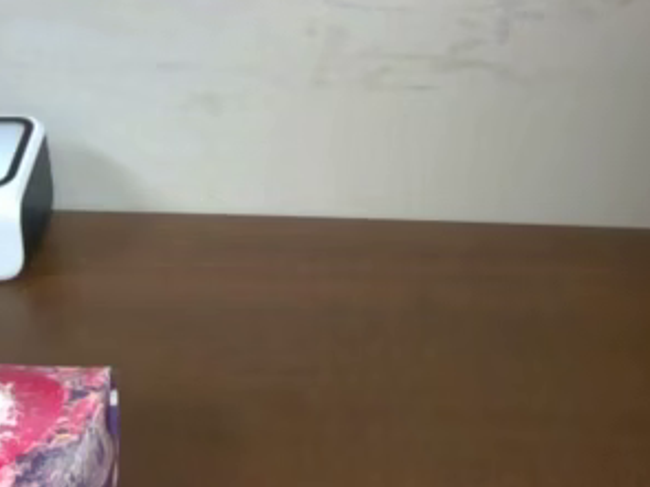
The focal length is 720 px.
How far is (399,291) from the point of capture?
0.519m

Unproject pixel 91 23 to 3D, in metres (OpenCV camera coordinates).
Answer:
(-0.185, -0.173, 0.569)

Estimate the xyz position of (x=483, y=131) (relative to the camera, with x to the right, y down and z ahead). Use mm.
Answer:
(131, -92, 607)

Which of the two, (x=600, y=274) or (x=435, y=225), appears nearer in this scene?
(x=600, y=274)

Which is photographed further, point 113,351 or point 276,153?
point 276,153

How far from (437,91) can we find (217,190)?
20.3cm

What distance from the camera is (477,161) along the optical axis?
2.029ft

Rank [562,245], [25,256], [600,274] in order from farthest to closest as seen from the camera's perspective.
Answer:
[562,245] → [600,274] → [25,256]

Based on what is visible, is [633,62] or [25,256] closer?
[25,256]

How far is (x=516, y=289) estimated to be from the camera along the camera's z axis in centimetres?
53.1

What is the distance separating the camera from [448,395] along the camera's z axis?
16.13 inches

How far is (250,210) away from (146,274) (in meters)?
0.138

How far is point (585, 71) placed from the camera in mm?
585

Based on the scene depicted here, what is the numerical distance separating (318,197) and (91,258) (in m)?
0.201

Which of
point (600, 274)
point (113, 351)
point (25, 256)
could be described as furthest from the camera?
point (600, 274)

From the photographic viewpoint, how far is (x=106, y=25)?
1.871 ft

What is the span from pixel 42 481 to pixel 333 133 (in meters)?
0.411

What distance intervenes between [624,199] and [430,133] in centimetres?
18.1

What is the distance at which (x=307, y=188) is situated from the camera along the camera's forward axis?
62.8 cm

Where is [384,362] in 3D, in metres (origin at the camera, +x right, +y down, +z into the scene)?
(0.036, 0.073, 0.438)

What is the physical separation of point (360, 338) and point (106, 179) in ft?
0.966

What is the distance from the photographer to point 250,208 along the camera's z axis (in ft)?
2.087

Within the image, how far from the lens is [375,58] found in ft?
1.907
